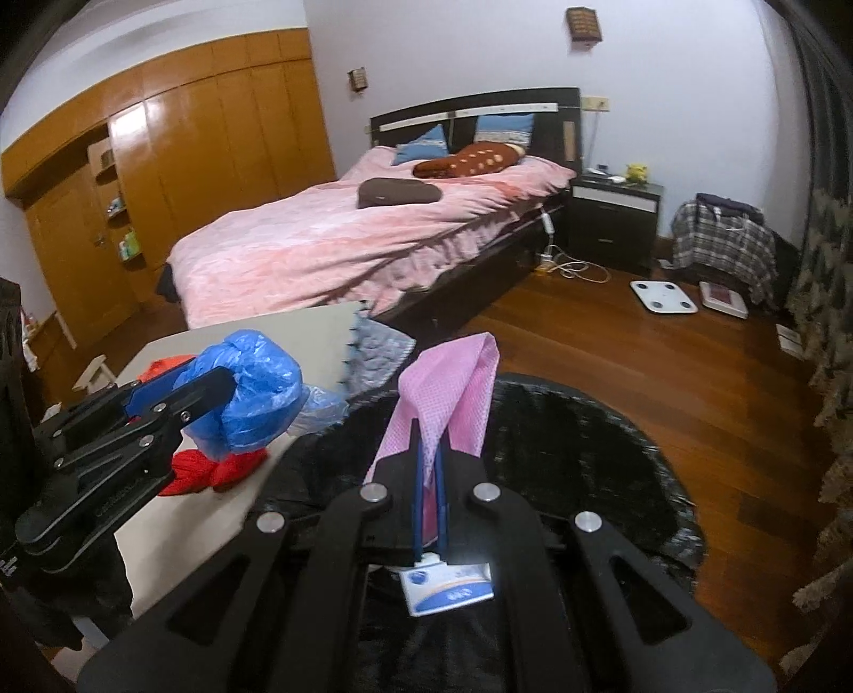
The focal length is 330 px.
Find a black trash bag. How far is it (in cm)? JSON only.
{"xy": [587, 453], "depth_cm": 27.2}
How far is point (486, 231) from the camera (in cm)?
122.2
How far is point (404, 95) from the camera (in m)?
2.098
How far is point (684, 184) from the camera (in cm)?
120.3
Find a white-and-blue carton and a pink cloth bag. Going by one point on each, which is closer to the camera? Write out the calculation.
White-and-blue carton: pixel (448, 587), depth ~ 25.8 cm
Pink cloth bag: pixel (448, 395), depth ~ 12.8 cm
Compare the depths: 12.8 < 25.8
Closer: pink cloth bag
